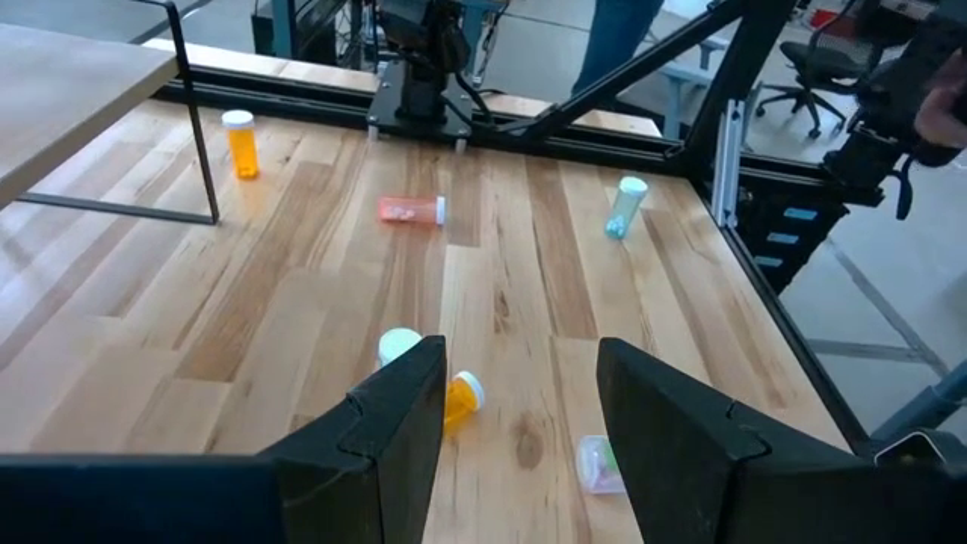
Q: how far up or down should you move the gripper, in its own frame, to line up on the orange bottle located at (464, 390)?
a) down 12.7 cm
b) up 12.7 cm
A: a
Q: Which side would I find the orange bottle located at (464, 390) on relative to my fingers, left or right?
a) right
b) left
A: b
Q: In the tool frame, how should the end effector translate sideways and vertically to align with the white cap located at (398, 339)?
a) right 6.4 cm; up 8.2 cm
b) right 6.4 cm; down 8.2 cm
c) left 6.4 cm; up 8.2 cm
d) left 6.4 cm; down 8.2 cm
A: d
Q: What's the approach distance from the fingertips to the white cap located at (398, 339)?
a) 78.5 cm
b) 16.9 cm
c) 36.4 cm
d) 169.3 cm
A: b
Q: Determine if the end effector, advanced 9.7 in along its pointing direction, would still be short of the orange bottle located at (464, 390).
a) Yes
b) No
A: b
